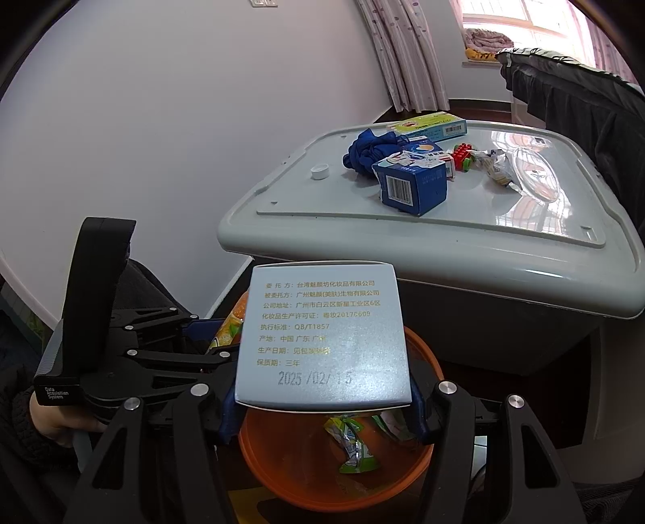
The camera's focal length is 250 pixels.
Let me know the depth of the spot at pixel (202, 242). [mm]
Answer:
It's roughly 636 mm from the lens.
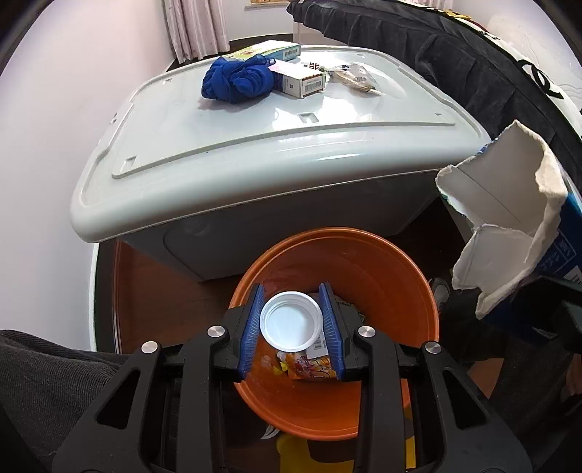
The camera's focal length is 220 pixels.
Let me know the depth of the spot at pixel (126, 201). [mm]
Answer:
It's roughly 175 mm from the lens.
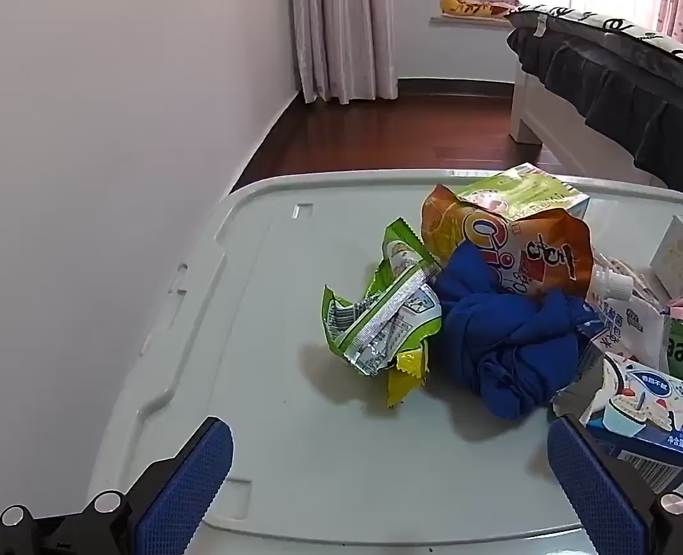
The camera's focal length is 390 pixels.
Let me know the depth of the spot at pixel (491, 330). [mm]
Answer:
It's roughly 200 mm from the lens.
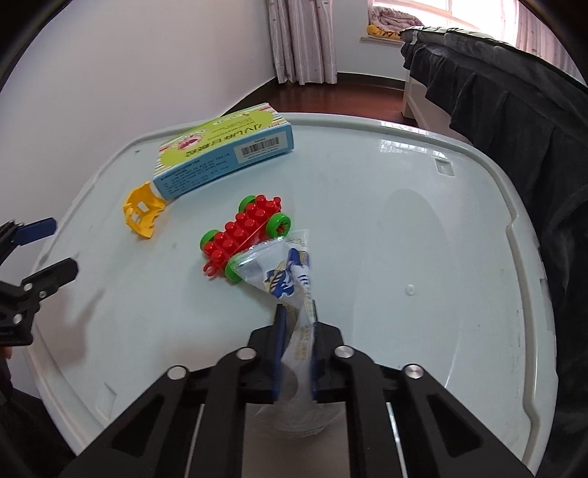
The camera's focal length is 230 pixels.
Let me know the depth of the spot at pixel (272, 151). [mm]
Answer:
It's roughly 199 mm from the lens.
